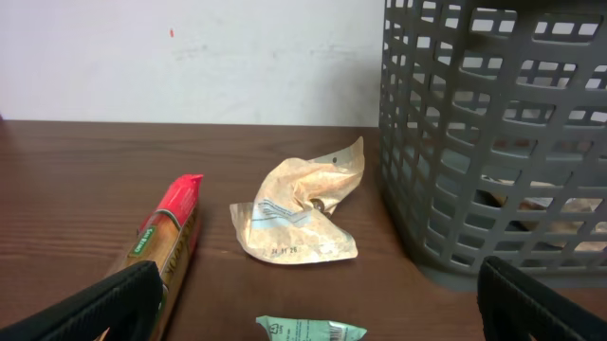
What is the remaining forward travel for the fingers to reach the beige packet at (287, 233)? Answer: 0.173 meters.
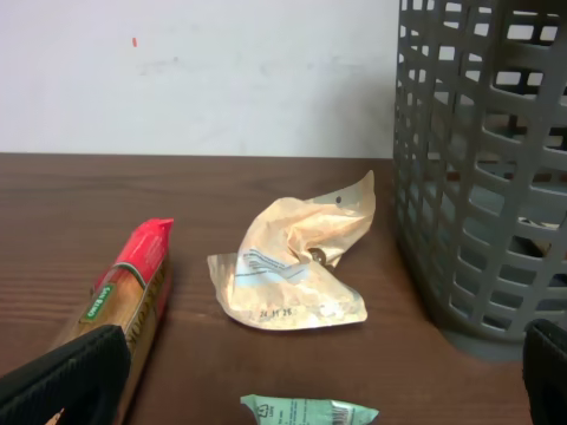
What is the remaining forward travel for the fingers to reach the beige packet at (280, 293)? Answer: 0.172 meters.
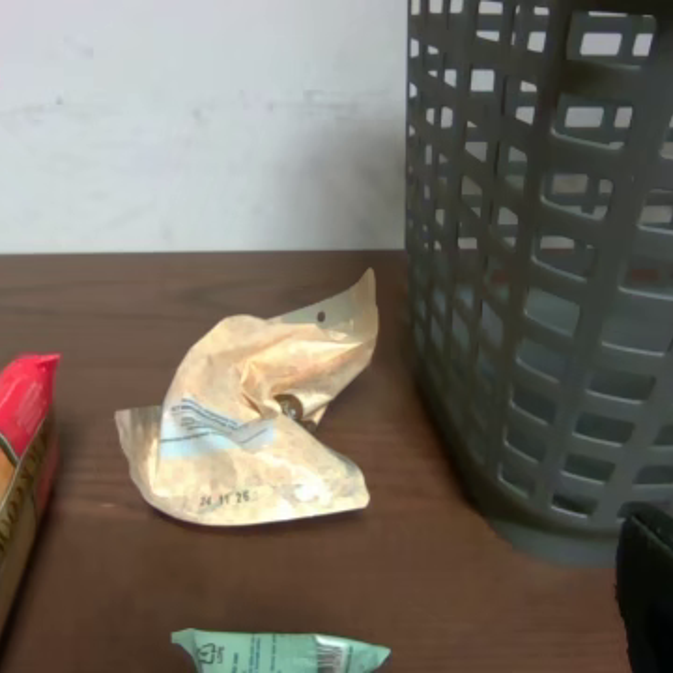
What is the remaining forward travel for the fingers to reach the beige packet at (232, 466)? Answer: 0.171 meters.
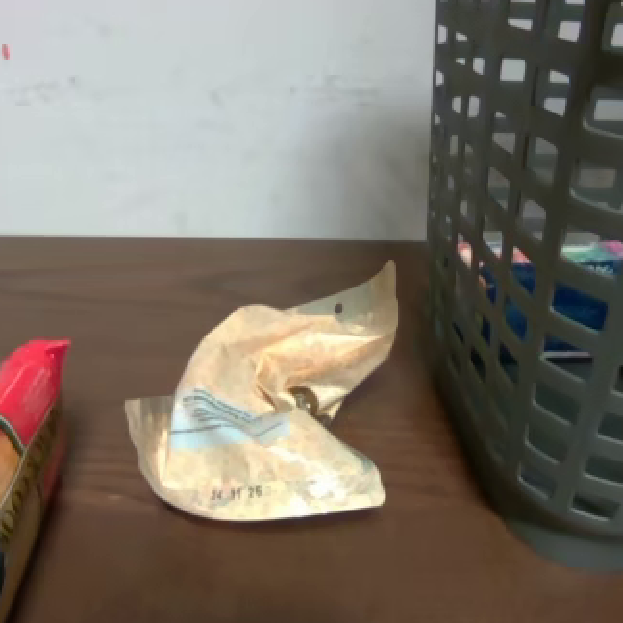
What is the remaining forward travel for the fingers to reach the beige packet at (245, 462)? Answer: 0.171 meters.
